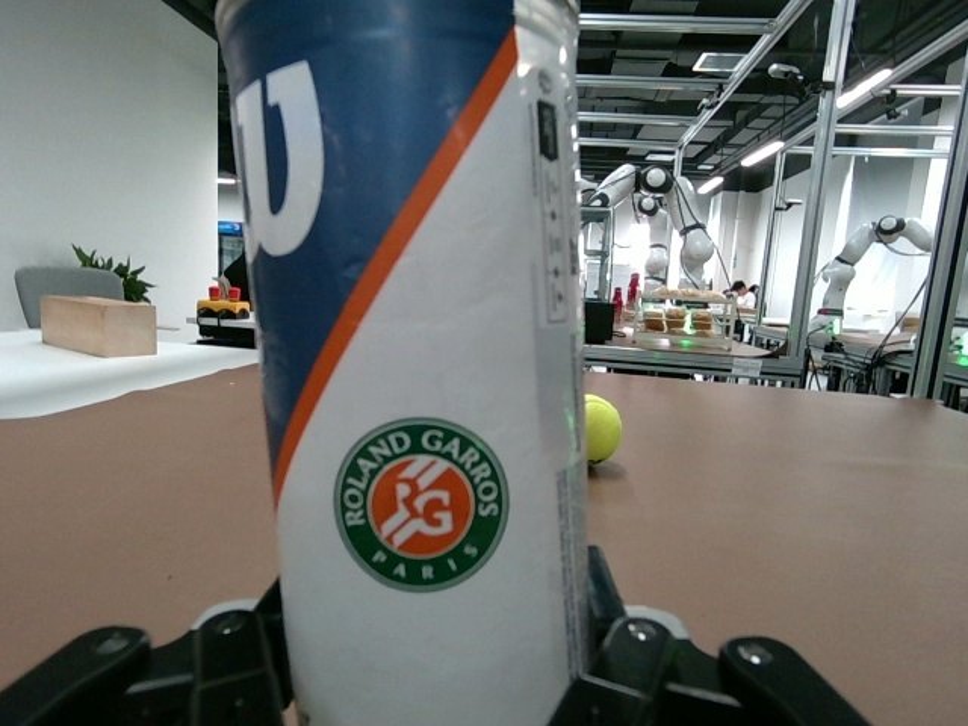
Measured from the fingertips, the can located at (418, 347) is 9.8 cm away.
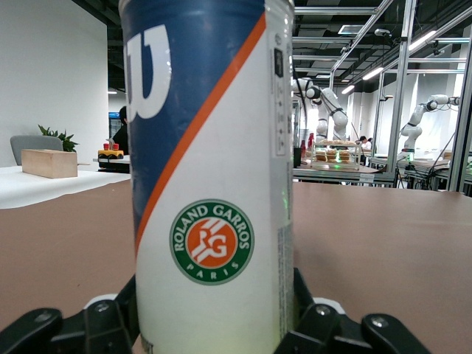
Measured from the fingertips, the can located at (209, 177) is 9.5 cm away.
